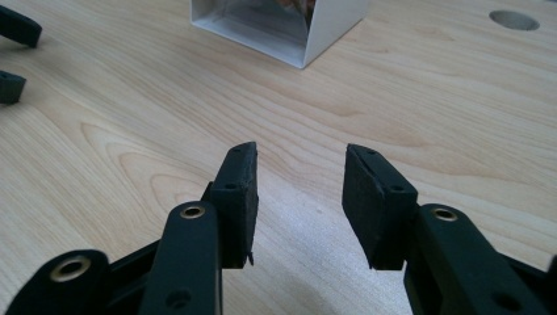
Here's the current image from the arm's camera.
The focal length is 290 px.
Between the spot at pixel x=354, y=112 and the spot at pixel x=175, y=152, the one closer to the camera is the spot at pixel x=175, y=152.
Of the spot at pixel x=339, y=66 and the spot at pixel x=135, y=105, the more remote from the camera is the spot at pixel x=339, y=66.
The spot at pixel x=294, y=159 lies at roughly 182mm from the camera.
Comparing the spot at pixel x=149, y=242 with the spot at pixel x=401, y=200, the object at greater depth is the spot at pixel x=149, y=242.
